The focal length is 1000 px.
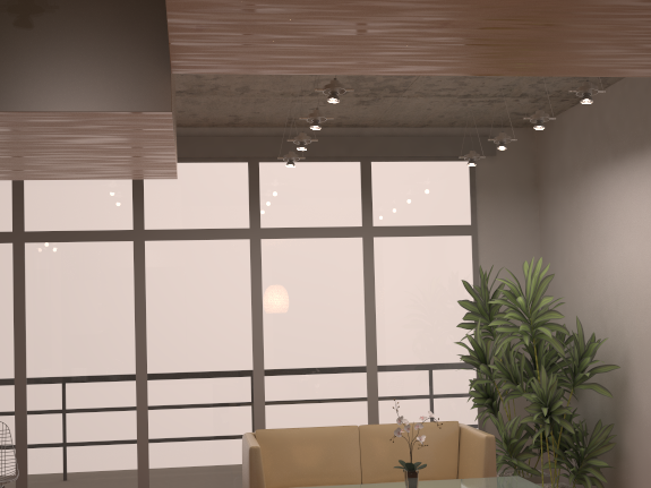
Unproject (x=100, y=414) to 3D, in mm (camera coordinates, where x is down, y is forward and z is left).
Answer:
(1479, 8621, 1947)

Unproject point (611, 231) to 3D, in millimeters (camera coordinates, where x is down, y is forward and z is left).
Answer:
(-95, 7704, -2213)

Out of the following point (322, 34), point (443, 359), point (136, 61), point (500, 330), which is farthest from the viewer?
point (443, 359)

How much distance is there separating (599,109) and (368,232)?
2.32 metres

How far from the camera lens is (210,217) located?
29.1 feet

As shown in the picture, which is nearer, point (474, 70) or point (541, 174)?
point (474, 70)

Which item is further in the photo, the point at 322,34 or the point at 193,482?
the point at 193,482

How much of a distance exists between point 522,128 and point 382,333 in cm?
233

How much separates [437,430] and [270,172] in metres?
2.79

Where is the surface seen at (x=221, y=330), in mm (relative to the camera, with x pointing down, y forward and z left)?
(762, 8818, 920)

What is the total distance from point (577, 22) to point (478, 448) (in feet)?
13.6

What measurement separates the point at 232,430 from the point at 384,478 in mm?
1708

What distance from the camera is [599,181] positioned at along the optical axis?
793 cm

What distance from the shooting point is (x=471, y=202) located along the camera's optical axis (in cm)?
921

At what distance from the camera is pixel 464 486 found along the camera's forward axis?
6.44m

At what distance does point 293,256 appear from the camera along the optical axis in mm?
8956

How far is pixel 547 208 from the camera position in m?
9.08

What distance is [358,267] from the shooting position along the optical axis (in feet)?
29.6

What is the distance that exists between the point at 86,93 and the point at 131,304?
4490mm

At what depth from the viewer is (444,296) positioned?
9.11 m

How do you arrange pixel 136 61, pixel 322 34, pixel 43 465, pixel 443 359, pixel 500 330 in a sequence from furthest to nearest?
1. pixel 443 359
2. pixel 43 465
3. pixel 500 330
4. pixel 136 61
5. pixel 322 34

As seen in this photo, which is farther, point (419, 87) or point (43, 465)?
point (43, 465)

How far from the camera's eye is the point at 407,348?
9.03m
